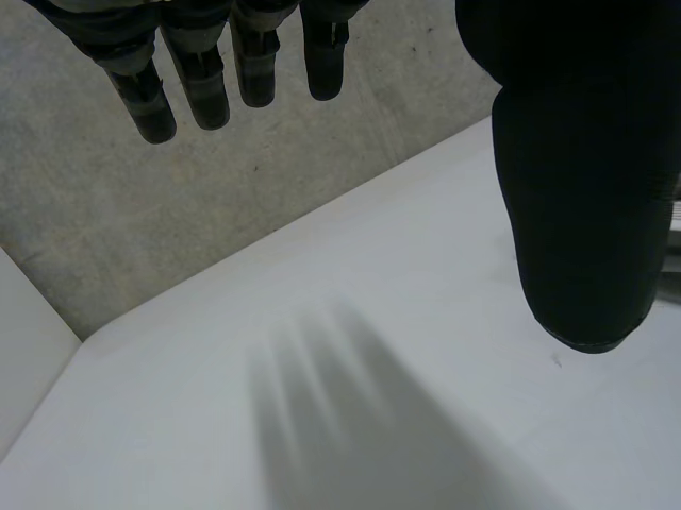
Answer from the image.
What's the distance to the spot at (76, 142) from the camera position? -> 0.567 meters
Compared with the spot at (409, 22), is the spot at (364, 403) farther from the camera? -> no
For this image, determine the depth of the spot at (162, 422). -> 0.309 meters
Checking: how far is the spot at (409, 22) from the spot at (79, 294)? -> 0.652 meters
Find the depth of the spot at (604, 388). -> 0.174 meters
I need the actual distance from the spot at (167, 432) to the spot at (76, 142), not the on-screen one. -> 0.461 meters
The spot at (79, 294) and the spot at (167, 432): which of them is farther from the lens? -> the spot at (79, 294)
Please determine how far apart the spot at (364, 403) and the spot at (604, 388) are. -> 0.116 meters
